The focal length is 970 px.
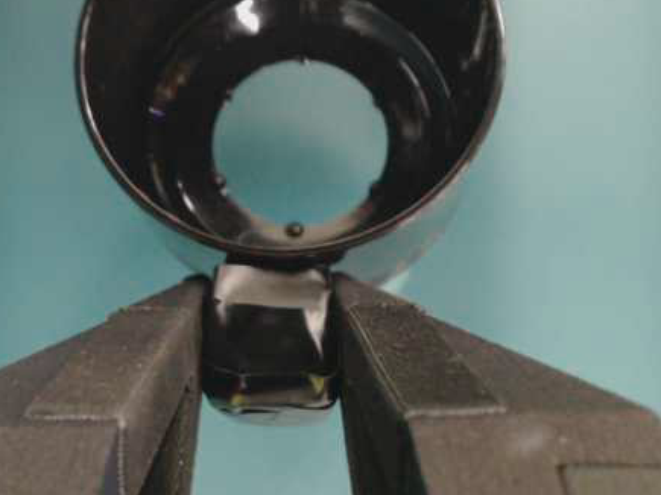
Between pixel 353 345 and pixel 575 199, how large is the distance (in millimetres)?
138

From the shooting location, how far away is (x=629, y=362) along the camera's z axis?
23.9 cm

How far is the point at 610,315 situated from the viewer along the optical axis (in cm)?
24.1

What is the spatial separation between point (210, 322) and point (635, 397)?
0.14 metres

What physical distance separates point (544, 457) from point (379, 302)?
2.18 inches

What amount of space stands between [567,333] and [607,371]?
1.3cm

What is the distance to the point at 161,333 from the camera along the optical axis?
0.12 meters

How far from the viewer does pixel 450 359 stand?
10.8 cm

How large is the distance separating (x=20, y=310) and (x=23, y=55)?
0.07m

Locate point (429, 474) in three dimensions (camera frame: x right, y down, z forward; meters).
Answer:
(0.008, 0.018, 0.079)

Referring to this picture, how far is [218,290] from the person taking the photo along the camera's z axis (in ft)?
0.46

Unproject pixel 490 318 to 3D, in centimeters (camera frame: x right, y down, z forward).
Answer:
(3.9, 1.7, 24.0)

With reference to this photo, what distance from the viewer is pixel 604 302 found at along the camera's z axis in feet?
0.79

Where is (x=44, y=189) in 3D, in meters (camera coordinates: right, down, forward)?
(-0.073, -0.015, 0.245)

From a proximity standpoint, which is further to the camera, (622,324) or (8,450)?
(622,324)

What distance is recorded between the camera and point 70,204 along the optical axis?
9.61 inches

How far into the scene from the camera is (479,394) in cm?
9.6

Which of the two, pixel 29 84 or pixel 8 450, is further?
pixel 29 84

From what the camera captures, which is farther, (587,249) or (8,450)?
(587,249)

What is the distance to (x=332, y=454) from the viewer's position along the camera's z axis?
0.761ft

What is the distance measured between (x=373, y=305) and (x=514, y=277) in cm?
11.6
